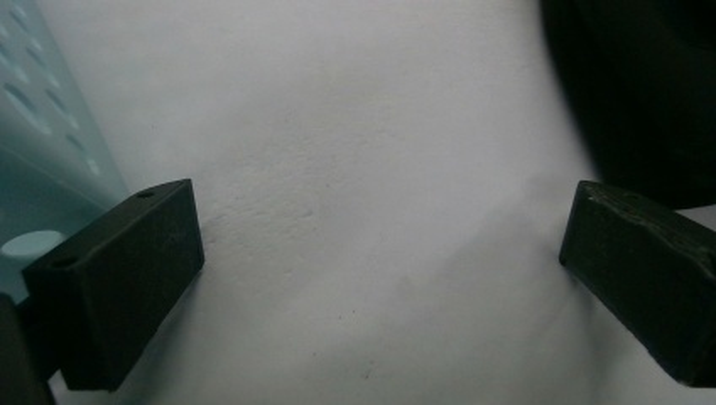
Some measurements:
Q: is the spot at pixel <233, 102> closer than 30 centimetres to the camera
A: Yep.
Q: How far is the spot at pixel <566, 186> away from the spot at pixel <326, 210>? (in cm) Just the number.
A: 7.0
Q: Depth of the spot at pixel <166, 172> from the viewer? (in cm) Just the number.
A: 10.7
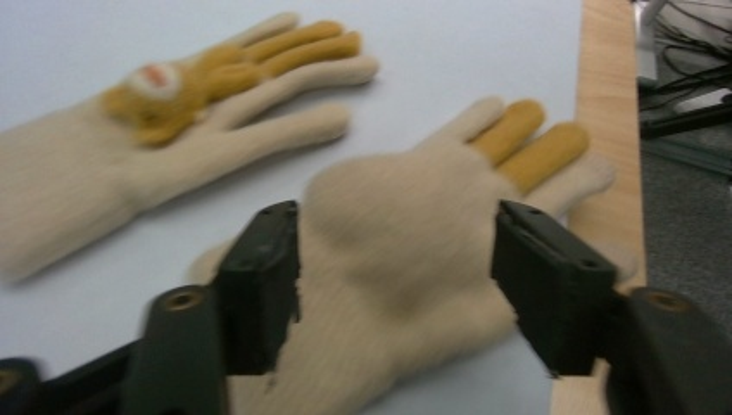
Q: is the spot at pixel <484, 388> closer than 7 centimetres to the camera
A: Nope.
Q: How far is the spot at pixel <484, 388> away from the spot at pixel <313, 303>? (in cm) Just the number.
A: 6.9
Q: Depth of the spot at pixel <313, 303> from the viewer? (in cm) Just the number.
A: 12.9
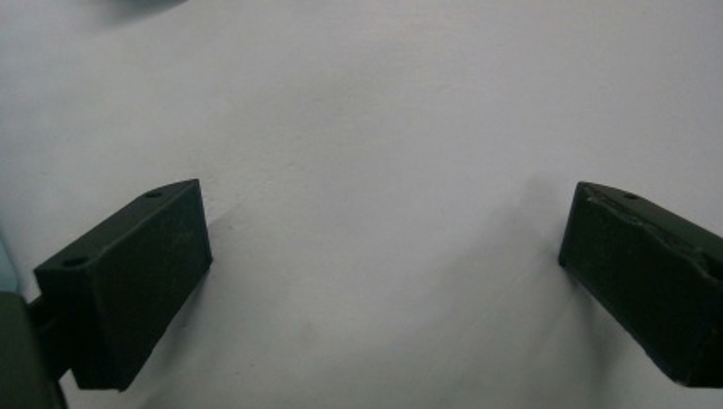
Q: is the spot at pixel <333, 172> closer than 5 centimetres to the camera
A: Nope.
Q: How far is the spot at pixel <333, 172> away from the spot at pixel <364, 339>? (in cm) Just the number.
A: 4.7
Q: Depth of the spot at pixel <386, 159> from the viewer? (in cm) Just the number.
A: 11.0
